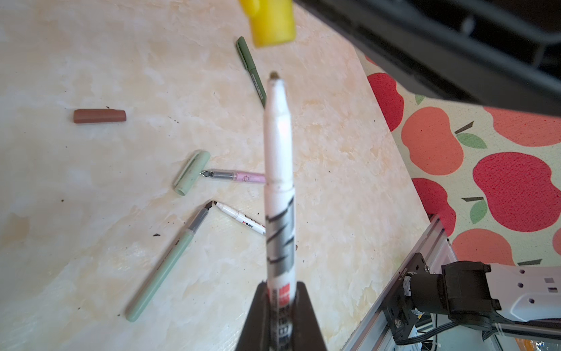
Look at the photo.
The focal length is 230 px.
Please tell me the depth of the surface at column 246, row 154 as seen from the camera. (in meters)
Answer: Along the camera's viewing axis, the surface at column 246, row 154 is 0.325 m out.
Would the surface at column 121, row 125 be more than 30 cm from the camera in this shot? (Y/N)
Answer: N.
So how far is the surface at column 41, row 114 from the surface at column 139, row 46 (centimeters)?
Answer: A string stretched from the surface at column 41, row 114 to the surface at column 139, row 46 would measure 12.9 cm.
